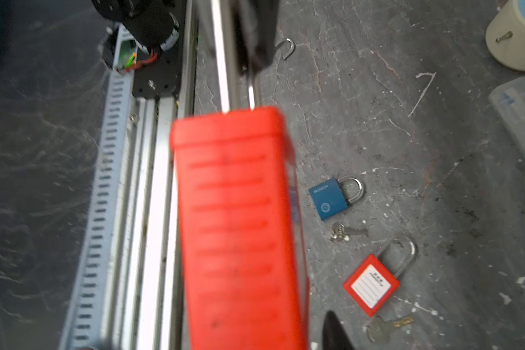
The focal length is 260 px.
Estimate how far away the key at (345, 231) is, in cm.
29.5
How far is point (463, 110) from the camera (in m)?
0.320
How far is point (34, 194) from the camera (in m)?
0.366
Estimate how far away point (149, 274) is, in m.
0.319
